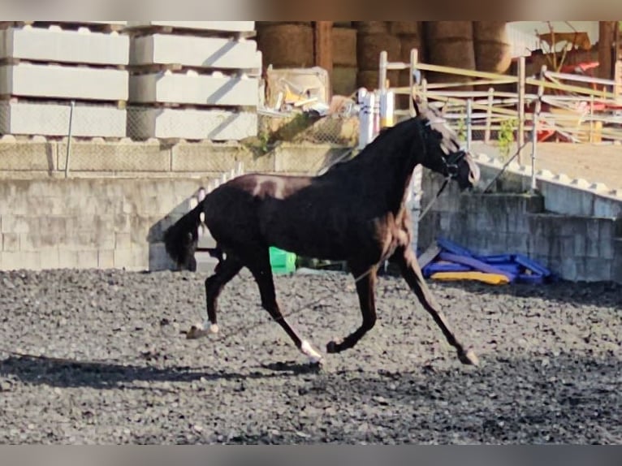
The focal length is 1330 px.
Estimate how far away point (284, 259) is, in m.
14.102
